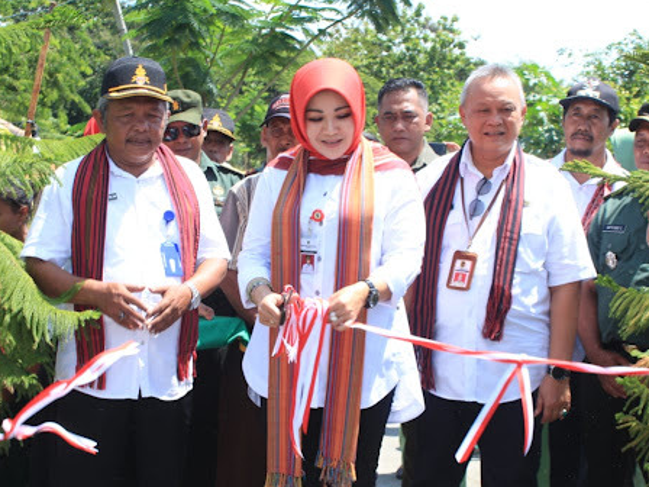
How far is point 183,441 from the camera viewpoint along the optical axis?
417cm

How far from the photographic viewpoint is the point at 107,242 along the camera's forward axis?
3958mm

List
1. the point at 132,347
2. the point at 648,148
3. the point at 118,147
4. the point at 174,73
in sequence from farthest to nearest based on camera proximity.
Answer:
the point at 174,73
the point at 648,148
the point at 118,147
the point at 132,347

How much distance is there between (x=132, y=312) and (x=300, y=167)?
856 mm

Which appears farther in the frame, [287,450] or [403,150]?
[403,150]

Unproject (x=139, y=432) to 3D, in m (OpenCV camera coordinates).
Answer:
(-0.73, 0.75, 4.00)

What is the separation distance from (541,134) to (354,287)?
7673mm

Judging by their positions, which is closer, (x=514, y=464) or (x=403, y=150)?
(x=514, y=464)

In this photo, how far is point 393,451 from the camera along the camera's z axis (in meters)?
8.04

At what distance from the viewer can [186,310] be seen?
3.98 meters

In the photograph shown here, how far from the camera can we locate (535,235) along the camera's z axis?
4.08 meters

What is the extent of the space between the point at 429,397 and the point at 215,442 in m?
1.37

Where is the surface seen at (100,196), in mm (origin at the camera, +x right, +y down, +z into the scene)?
(-874, -184, 3981)

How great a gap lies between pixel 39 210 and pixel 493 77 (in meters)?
1.89

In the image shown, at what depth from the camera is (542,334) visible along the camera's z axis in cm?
409

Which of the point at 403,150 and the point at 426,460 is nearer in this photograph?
the point at 426,460

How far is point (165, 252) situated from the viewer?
13.2 feet

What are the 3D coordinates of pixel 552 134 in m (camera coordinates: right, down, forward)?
(2.40, -1.15, 10.73)

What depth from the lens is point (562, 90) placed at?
11166mm

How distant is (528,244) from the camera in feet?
13.4

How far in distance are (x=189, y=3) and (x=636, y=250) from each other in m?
7.65

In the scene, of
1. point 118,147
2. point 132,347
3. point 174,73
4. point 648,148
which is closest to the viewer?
point 132,347

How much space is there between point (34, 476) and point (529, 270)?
222 centimetres
